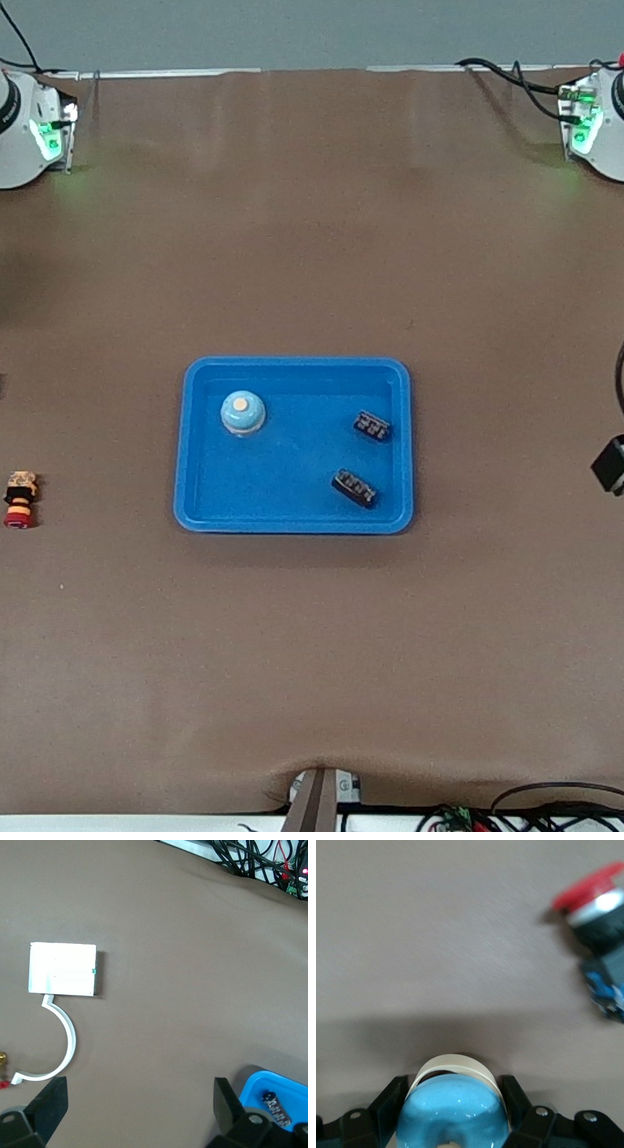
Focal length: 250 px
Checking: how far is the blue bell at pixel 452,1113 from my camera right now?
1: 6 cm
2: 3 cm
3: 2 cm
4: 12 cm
4
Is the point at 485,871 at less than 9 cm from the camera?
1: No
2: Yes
1
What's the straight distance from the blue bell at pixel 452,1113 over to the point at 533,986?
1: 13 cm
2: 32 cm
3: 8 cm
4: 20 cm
3
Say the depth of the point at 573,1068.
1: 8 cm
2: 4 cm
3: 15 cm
3
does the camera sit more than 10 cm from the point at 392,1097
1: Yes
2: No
1
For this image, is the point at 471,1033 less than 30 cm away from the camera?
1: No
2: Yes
2
